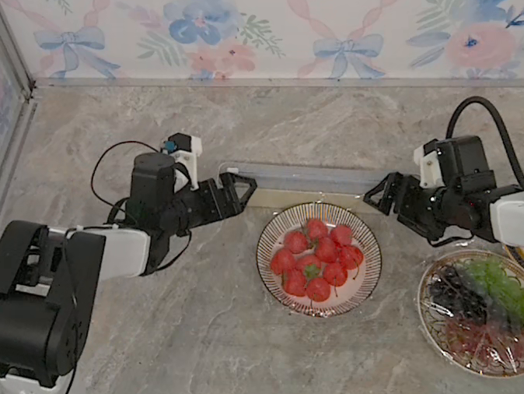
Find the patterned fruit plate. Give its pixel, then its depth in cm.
(437, 340), 86.3 cm
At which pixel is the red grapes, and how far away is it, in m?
(488, 346), 0.841 m
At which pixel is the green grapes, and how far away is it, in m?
(494, 276), 0.915 m
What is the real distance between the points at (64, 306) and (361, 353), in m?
0.520
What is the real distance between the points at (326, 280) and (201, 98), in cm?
49.0
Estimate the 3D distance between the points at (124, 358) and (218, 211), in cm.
26.5
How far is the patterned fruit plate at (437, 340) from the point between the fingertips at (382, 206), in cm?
23.1
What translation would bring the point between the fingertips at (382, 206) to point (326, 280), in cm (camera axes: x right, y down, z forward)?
-10.2, 10.9, -6.9
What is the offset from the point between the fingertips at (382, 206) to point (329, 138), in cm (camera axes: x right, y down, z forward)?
-7.3, -11.8, 16.0
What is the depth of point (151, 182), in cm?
77.3
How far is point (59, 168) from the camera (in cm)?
110.5
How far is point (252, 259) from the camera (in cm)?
93.4
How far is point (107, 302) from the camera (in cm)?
92.8
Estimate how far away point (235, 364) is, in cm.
87.1
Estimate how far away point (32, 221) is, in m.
1.031
